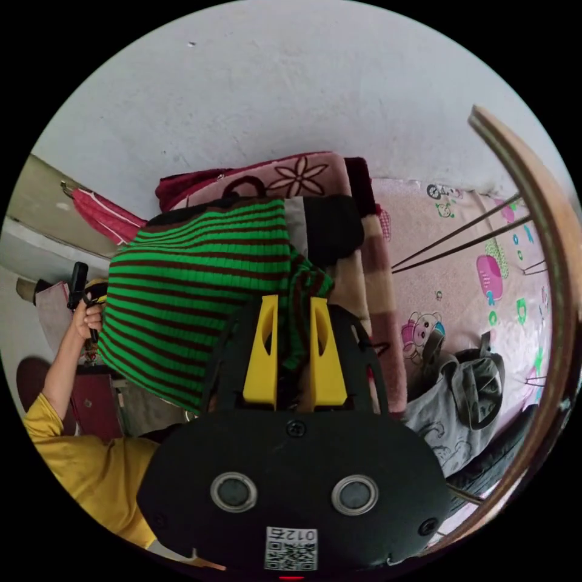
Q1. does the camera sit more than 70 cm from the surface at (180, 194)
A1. No

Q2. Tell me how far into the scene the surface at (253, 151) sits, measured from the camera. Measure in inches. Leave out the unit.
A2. 14.6

